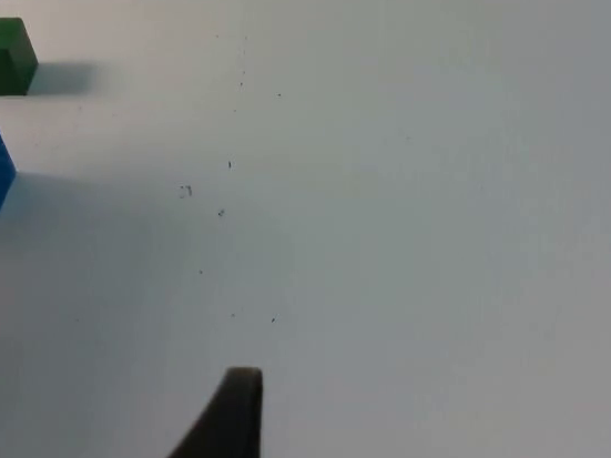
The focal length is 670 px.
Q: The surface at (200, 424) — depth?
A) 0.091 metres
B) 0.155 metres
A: A
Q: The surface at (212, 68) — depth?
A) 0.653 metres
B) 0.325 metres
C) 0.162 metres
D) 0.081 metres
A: A
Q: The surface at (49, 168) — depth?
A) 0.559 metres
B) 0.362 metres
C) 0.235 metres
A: A
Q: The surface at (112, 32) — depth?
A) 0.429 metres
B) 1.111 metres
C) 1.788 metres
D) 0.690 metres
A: D
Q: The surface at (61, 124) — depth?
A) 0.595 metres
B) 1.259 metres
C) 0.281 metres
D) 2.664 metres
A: A
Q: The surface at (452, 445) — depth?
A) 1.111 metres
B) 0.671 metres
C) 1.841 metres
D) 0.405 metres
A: D
